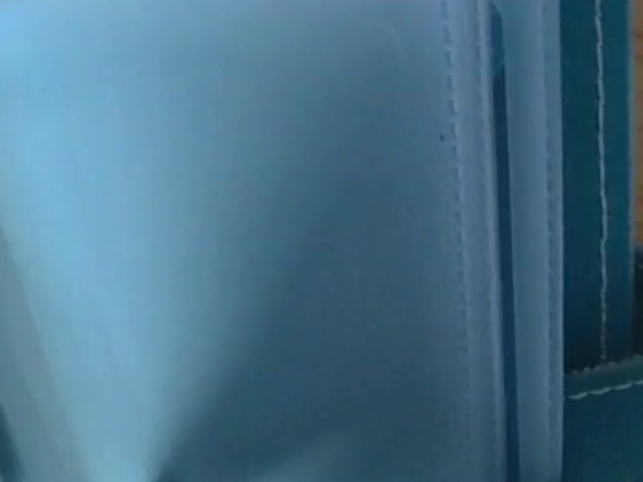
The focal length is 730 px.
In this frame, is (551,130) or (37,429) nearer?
(551,130)

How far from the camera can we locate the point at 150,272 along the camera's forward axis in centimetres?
7.9

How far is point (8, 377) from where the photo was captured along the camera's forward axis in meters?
0.092

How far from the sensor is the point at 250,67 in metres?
0.069

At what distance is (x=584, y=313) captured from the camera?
0.260ft

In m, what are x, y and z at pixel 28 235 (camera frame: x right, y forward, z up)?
(-0.032, 0.082, 0.001)

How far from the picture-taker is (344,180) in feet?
0.230

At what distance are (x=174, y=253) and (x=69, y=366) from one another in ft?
0.073

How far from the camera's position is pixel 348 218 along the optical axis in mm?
71

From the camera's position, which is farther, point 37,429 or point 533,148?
point 37,429

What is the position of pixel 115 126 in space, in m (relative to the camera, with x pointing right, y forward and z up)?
(-0.020, 0.074, 0.011)

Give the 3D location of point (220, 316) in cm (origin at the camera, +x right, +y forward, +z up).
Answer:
(-1.1, 7.8, -0.8)

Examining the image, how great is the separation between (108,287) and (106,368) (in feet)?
0.035

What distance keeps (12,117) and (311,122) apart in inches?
1.26

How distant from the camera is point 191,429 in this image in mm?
84

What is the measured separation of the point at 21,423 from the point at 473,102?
0.070 meters

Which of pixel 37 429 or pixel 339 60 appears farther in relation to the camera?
pixel 37 429

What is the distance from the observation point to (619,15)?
6.9cm

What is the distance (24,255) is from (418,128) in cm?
4.7

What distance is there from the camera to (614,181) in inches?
2.93

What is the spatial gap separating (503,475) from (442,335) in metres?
0.019
